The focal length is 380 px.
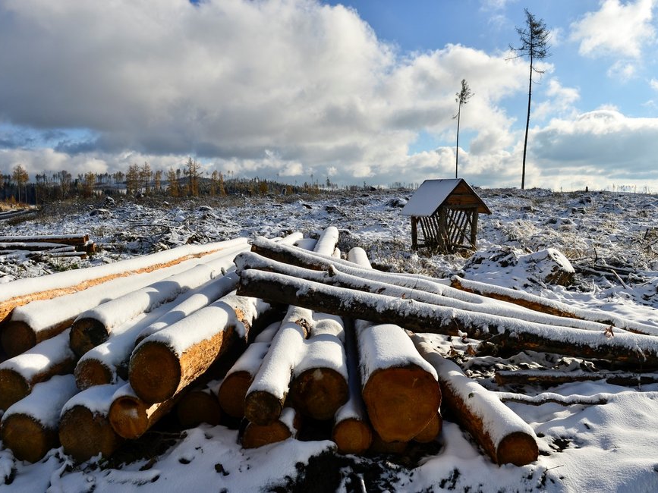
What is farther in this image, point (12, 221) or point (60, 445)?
point (12, 221)

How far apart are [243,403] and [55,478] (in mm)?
1283

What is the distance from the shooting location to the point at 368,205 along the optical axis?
25.4 metres

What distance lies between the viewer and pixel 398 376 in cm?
255

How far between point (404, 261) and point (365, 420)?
727 cm

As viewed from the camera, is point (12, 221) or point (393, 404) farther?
point (12, 221)

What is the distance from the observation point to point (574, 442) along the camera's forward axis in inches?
104

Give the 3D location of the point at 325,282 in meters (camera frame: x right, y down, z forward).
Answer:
(-0.03, 0.39, 4.12)

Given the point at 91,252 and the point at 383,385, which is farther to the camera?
the point at 91,252

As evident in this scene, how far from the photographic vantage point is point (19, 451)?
9.19ft

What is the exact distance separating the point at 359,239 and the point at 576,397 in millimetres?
9553

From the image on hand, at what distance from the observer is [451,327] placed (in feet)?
11.1

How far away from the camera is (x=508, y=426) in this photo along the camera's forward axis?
2.39 m

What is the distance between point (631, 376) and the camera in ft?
11.3

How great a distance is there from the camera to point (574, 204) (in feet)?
74.2

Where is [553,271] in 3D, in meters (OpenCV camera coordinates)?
(4.44, 0.49, 7.39)

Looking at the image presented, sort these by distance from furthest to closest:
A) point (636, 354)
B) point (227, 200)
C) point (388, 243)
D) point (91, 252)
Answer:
point (227, 200), point (388, 243), point (91, 252), point (636, 354)

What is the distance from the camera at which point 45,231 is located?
1618cm

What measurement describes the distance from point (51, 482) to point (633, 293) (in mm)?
8281

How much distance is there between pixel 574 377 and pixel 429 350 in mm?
1325

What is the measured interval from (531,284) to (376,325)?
5.26 meters

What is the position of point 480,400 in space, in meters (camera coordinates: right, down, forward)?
(1.10, 1.11, 2.71)

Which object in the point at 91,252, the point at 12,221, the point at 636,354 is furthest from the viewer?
the point at 12,221
